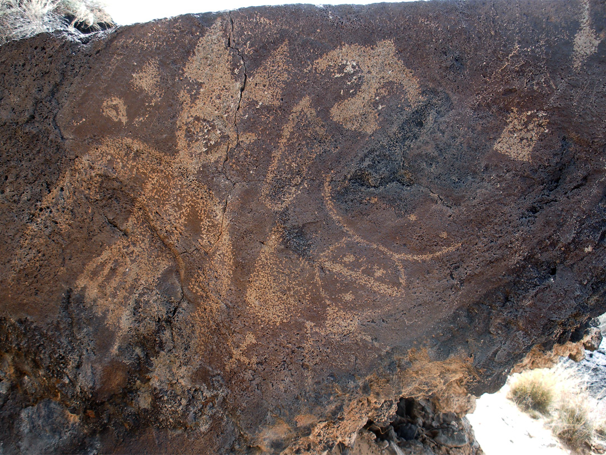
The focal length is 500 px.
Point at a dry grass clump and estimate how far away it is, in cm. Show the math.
Pixel: (574, 422)
Edge pixels: (570, 396), (578, 448)
Apparent size = sqrt((578 - 570)**2 + (448 - 396)**2) = 53 px
Real size ~ 25.0 cm
Distance from the camera = focal length * real size / apparent size = 500 * 25.0 / 53 = 235.8 cm
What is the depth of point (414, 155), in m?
1.129
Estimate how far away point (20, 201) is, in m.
1.206
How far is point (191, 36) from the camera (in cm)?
110.5
